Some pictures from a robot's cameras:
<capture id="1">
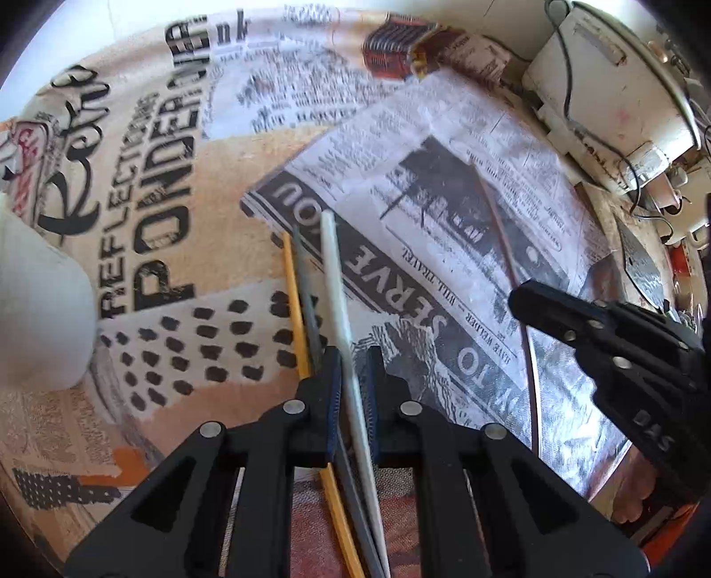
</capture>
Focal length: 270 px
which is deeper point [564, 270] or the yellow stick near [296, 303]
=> point [564, 270]
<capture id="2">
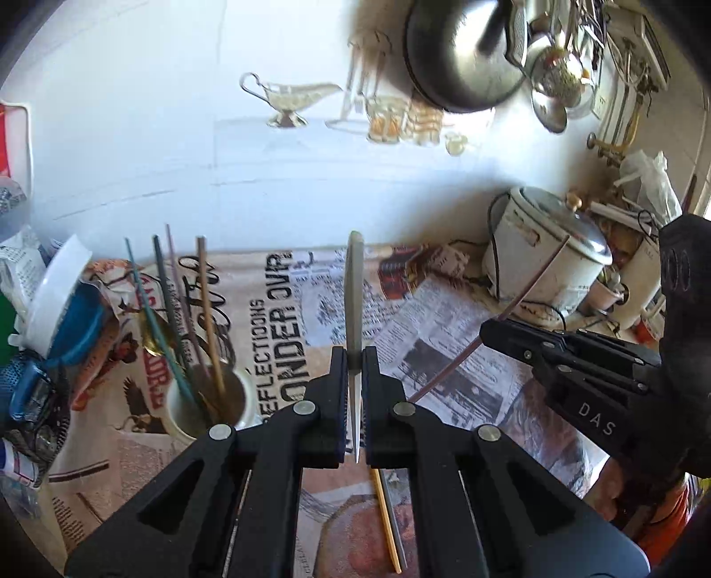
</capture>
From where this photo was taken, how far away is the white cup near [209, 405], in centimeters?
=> 22.7 cm
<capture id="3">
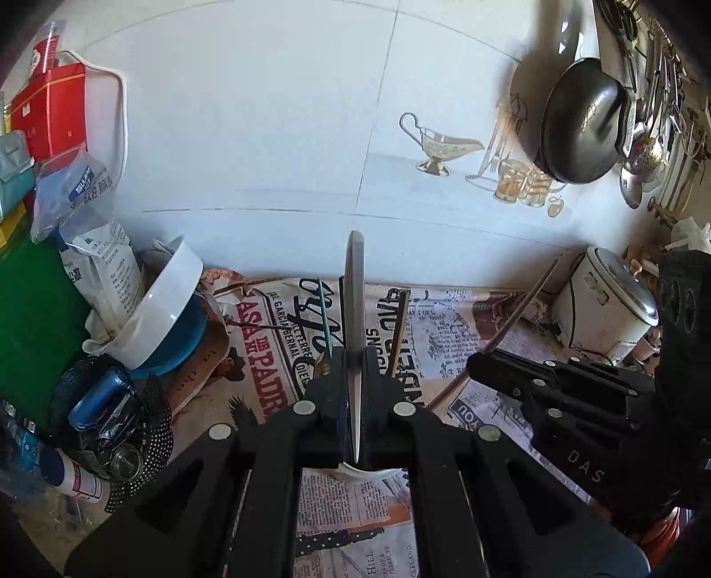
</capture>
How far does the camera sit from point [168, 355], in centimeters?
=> 28.6 cm
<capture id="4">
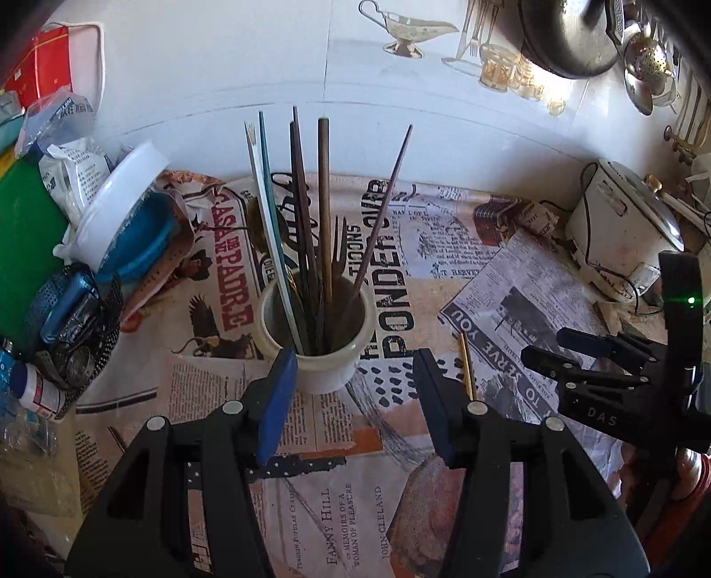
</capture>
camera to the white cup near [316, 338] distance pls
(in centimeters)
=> 22.8 cm
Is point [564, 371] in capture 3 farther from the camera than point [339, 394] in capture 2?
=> yes
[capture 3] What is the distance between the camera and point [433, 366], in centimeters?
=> 42.0 cm
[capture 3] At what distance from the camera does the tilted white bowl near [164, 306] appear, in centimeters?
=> 23.3 cm
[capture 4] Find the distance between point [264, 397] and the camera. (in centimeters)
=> 8.5 cm
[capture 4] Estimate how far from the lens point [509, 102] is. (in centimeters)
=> 30.8 cm
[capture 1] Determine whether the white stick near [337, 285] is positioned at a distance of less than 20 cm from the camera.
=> yes
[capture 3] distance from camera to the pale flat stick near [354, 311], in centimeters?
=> 12.8 cm
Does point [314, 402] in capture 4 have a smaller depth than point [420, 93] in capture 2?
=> yes
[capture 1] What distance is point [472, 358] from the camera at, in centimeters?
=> 14.5 cm
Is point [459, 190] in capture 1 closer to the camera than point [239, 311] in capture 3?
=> yes
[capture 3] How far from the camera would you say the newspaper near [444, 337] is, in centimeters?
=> 46.9 cm
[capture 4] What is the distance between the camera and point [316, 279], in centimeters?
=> 22.0 cm
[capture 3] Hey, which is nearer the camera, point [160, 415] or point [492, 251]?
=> point [160, 415]
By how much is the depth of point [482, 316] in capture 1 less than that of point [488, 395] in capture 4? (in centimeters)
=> 11.1 cm
